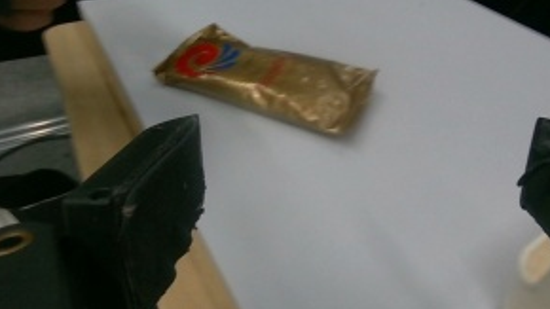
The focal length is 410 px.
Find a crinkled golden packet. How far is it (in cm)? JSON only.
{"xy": [306, 90], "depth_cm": 36.2}
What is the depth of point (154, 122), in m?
0.351
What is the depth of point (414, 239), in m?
0.277
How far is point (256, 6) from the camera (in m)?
0.547
